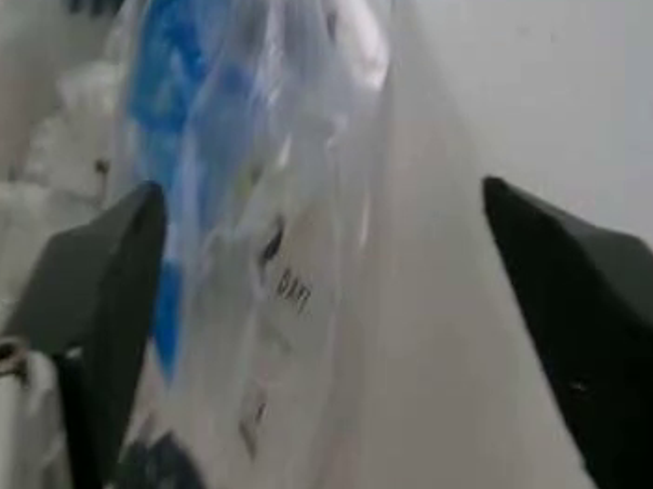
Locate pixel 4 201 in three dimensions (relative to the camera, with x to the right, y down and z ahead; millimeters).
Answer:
(-241, -24, 428)

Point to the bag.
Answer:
(213, 192)

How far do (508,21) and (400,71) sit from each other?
0.075 meters

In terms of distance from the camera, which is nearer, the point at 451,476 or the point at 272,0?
the point at 272,0

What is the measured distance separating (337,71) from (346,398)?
211 millimetres

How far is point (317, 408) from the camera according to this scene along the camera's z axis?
1.321 ft

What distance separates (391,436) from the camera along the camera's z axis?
19.37 inches

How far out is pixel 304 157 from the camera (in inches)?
15.41

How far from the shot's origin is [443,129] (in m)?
0.440

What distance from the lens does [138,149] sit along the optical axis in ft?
1.153

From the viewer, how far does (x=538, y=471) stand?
0.474 m

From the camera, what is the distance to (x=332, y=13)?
1.224 ft

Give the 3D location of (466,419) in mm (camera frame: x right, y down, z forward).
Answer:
(105, 99, 477)

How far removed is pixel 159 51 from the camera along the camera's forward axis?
1.151ft

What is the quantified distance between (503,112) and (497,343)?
127 mm

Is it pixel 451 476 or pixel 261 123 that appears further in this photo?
pixel 451 476

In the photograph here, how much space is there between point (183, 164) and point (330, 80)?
0.099 meters
